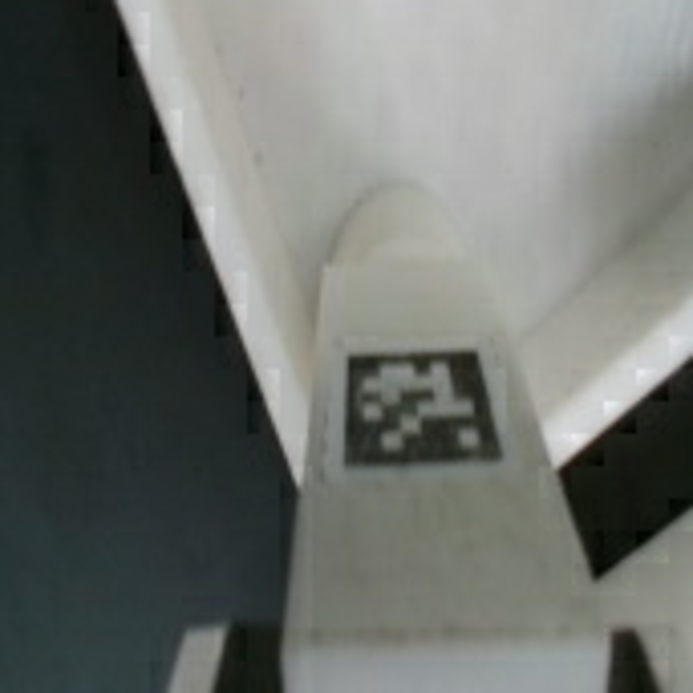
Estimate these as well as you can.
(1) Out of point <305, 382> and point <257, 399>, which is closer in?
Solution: Point <305, 382>
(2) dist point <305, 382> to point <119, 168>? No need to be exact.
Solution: 5 centimeters
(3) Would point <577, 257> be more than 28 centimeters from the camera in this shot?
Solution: Nope
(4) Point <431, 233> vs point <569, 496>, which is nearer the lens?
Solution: Point <431, 233>
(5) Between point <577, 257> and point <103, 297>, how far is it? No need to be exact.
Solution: 11 centimeters
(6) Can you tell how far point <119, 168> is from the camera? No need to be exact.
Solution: 15 centimeters
